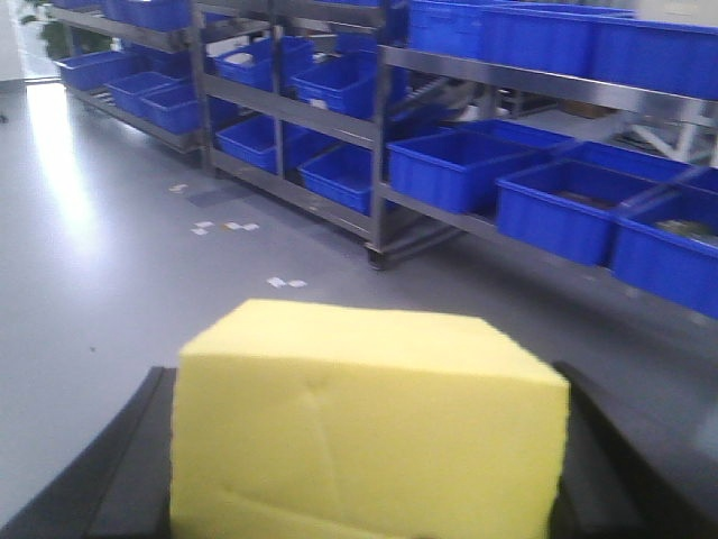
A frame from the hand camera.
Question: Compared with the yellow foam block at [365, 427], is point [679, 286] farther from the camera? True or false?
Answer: True

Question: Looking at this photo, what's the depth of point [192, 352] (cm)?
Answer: Looks like 8.2cm.

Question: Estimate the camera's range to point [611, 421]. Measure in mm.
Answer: Its depth is about 95mm.

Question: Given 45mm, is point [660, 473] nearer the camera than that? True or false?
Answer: False

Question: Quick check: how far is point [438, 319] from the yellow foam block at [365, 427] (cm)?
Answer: Somewhere around 3.1cm.

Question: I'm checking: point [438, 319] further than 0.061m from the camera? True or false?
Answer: True

